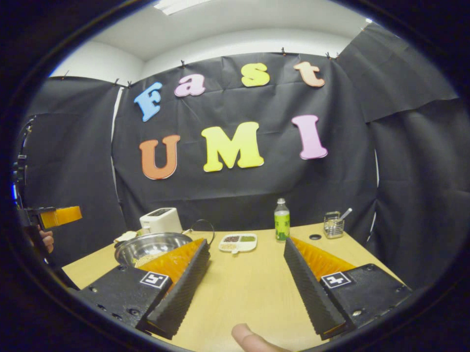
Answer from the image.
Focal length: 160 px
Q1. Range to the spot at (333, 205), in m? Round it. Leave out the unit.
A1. 0.79

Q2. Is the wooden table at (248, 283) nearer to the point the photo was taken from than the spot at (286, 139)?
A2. Yep.

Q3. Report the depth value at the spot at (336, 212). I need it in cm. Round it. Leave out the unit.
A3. 58

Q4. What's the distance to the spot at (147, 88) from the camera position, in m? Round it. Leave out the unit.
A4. 0.96

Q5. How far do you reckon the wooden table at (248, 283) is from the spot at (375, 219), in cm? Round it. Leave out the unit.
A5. 92

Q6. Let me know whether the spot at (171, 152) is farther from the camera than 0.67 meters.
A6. Yep.

